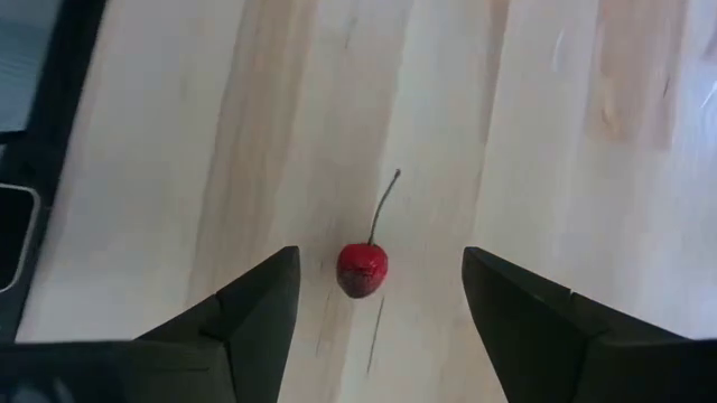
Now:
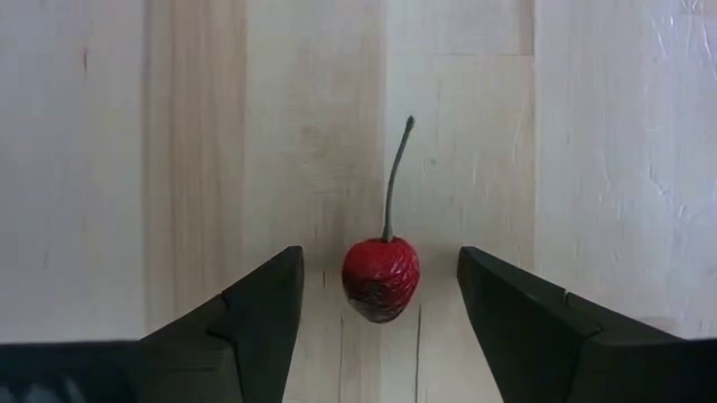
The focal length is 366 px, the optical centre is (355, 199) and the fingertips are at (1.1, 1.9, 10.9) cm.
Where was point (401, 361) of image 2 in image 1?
[365, 326]
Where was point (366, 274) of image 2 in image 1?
[352, 265]
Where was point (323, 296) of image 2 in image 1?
[319, 277]
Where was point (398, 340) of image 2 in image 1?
[366, 311]
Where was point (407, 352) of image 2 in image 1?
[370, 320]
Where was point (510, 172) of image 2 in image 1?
[458, 213]
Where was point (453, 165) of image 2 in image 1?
[421, 203]
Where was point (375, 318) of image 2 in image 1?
[354, 295]
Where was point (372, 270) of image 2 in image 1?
[356, 263]
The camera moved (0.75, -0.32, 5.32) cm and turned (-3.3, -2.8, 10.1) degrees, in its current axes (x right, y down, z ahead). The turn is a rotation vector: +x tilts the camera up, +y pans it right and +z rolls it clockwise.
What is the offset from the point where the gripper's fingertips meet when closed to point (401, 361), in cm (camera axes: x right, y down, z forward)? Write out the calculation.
Match in image 1: (365, 326)
Lens distortion: small
With the camera's turn undone = (365, 326) rotated by (3.3, 2.8, -10.1) degrees = (403, 298)
Parallax in y = 298 − 361 = -63 px
Pixels from centre = 298 − 199 = 99 px
Depth = (focal length × move down − pixels from centre × move ahead) / parallax = (366 × (-0.32) − 99 × 5.32) / (-63) = (-117.12 − 526.68) / (-63) = -643.8 / (-63) = 10.2 cm
Right of the camera = (x − centre x) × depth / focal length = (401 − 355) × 10.2 / 366 = 1.3 cm
Down from the camera = (y − centre y) × depth / focal length = (361 − 199) × 10.2 / 366 = 4.5 cm
Offset = (right, down, depth) − fingertips = (1.3, 4.5, 10.2) − (1.1, 1.9, 10.9) = (0.2, 2.6, -0.7) cm
Is that point where the fingertips would close? no
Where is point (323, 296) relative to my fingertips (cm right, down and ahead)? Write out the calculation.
Match in image 1: (319, 277)
Lens distortion: small
With the camera's turn undone = (319, 277) rotated by (3.3, 2.8, -10.1) degrees = (349, 259)
Parallax in y = 259 − 296 = -37 px
Pixels from centre = 259 − 199 = 60 px
Depth = (focal length × move down − pixels from centre × move ahead) / parallax = (366 × (-0.32) − 60 × 5.32) / (-37) = (-117.12 − 319.2) / (-37) = -436.32 / (-37) = 11.8 cm
Right of the camera = (x − centre x) × depth / focal length = (323 − 355) × 11.8 / 366 = -1.0 cm
Down from the camera = (y − centre y) × depth / focal length = (296 − 199) × 11.8 / 366 = 3.1 cm
Offset = (right, down, depth) − fingertips = (-1.0, 3.1, 11.8) − (1.1, 1.9, 10.9) = (-2.1, 1.2, 0.9) cm
Is that point where the fingertips would close? maybe
